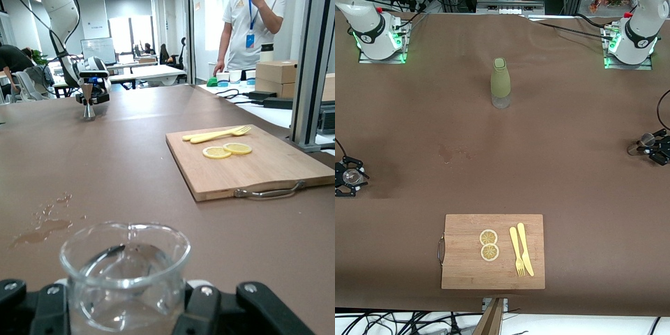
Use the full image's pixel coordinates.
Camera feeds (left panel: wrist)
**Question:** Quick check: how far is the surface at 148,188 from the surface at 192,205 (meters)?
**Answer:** 0.098 meters

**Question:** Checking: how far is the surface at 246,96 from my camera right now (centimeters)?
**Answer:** 120.7 centimeters

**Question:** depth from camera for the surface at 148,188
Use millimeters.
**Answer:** 478 millimeters

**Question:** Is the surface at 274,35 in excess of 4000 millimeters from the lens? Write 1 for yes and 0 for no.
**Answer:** 0

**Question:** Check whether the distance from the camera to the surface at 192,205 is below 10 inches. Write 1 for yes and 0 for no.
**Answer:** 0

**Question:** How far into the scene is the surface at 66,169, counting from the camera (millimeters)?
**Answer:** 583 millimeters

